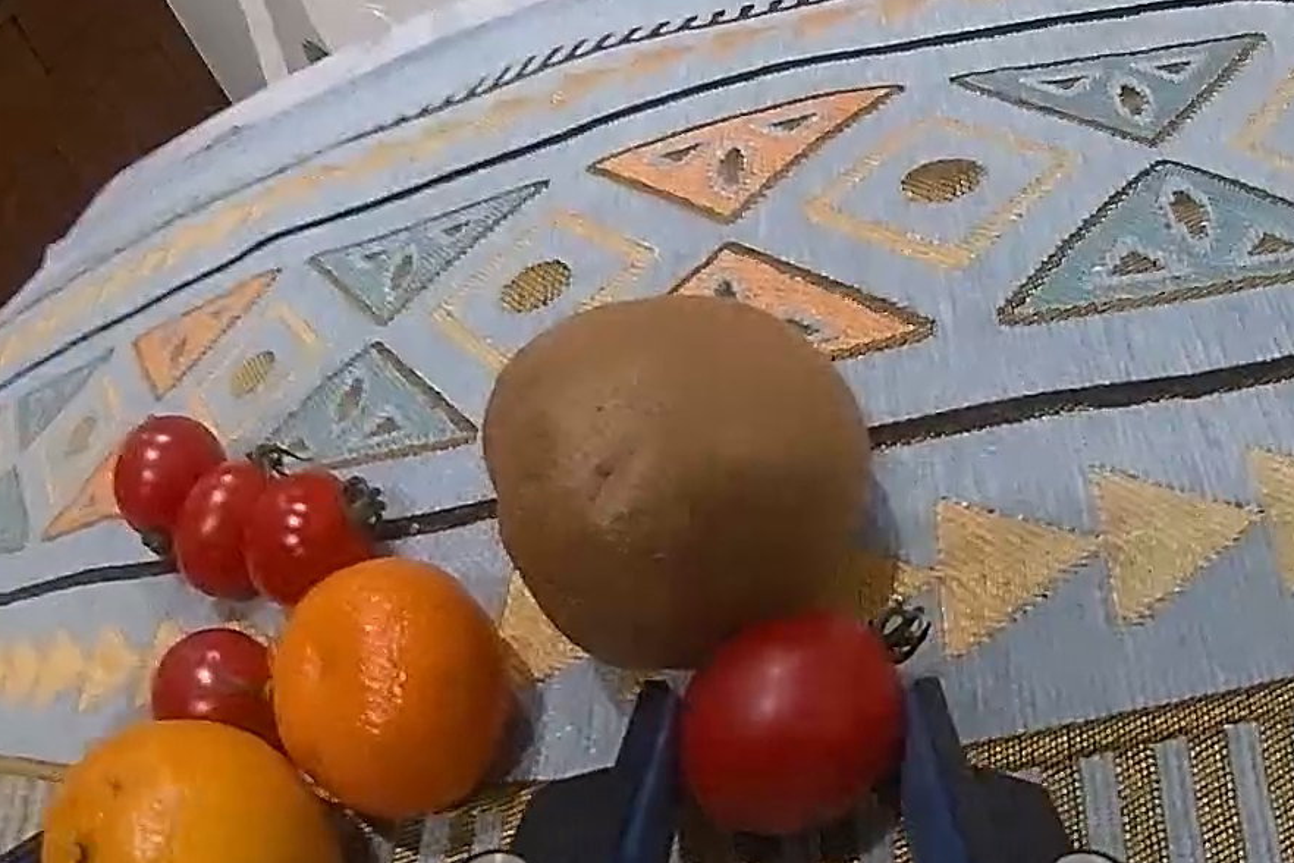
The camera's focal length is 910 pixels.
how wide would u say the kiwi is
~52 mm.
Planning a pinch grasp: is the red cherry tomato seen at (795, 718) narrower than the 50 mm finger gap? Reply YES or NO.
YES.
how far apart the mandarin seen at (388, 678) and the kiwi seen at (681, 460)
~56 mm.
